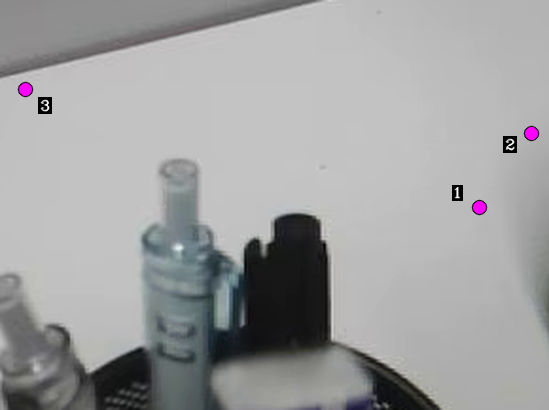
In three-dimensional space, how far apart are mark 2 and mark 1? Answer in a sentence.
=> A string stretched from mark 2 to mark 1 would measure 3.9 cm.
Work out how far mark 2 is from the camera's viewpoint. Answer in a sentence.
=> In this image, the depth of mark 2 is roughly 32.4 cm.
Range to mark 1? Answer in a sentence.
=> Seen from the camera, mark 1 lies at a depth of 30.3 cm.
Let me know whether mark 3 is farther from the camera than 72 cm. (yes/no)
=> no
